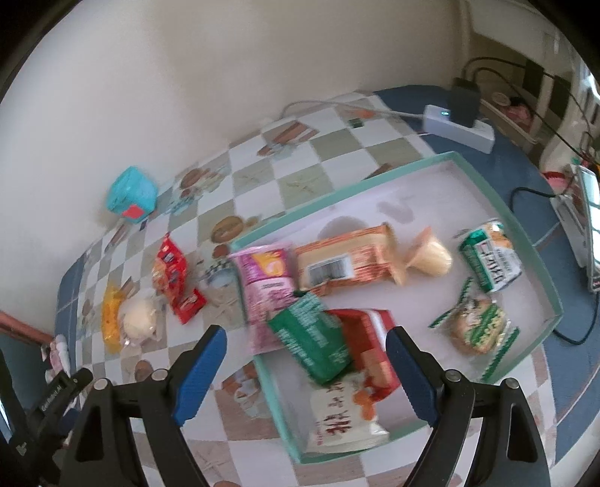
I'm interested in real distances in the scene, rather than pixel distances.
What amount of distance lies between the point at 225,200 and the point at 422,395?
332 millimetres

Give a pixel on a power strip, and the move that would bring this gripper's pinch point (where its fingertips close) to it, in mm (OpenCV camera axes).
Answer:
(457, 125), offset (222, -238, 105)

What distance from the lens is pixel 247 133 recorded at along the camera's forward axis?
1.224 ft

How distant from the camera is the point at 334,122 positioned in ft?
1.073

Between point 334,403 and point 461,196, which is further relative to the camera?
point 461,196

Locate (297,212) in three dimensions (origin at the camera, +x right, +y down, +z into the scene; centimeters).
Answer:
(-0.6, -5.4, 23.9)

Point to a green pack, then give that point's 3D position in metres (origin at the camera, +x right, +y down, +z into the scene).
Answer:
(315,342), at (0.008, 0.059, 0.166)

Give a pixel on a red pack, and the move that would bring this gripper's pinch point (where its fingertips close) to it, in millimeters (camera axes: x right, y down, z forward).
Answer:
(369, 333), offset (45, 12, 22)

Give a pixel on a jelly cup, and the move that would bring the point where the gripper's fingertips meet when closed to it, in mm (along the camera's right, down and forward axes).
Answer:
(432, 256), offset (107, -43, 44)

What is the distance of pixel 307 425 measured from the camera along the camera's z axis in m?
0.175

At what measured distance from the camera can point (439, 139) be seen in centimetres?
26.5

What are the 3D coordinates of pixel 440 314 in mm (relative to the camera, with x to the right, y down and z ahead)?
(126, 47, 183)

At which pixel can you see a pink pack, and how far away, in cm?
(266,276), 20.2 cm

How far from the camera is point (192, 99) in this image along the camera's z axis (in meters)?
0.284

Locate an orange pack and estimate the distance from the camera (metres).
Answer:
(345, 262), 0.189 metres

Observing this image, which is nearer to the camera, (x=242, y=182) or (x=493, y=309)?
(x=493, y=309)

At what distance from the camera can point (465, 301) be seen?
0.169m

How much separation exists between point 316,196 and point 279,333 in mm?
177

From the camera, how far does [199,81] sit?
26.0 cm

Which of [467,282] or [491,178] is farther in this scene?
[491,178]

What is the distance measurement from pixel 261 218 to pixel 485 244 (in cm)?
25.5

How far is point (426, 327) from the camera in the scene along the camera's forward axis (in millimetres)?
182

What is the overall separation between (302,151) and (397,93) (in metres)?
0.252
